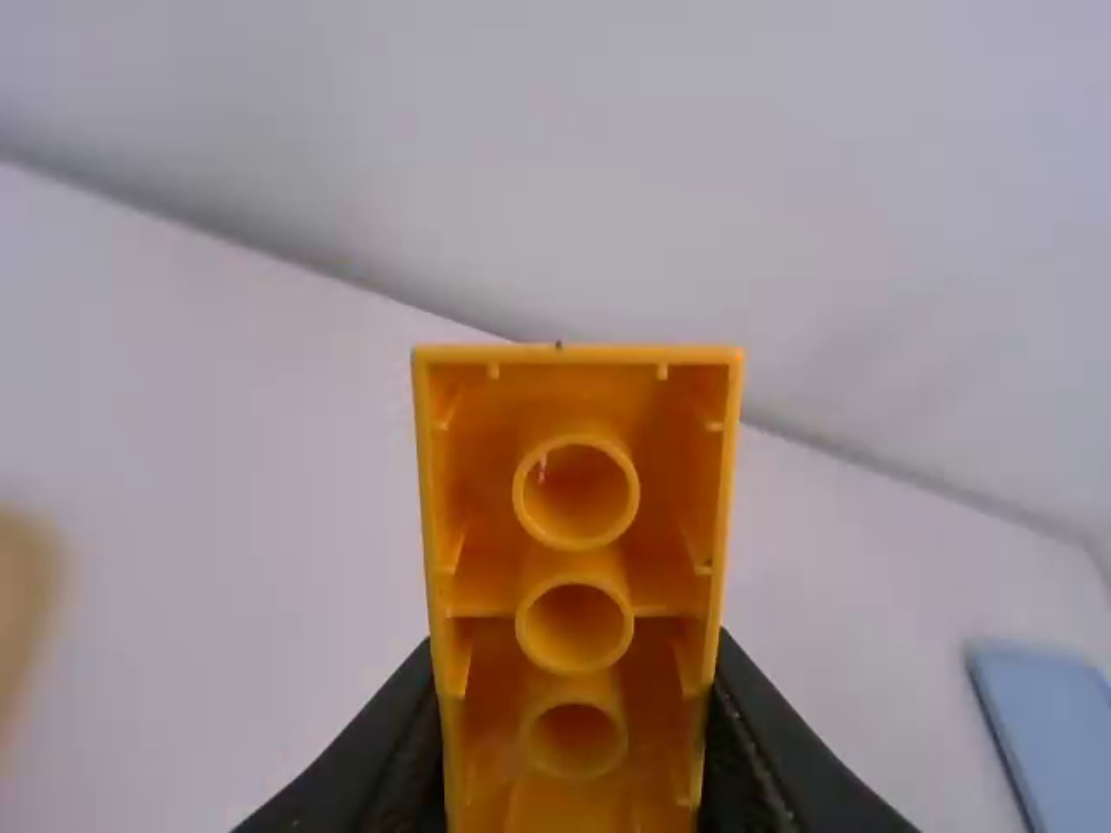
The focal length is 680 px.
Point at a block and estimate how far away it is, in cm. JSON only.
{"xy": [575, 573], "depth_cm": 7.1}
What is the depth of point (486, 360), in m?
0.07
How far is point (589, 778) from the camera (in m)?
0.08
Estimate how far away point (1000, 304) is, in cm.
52.9
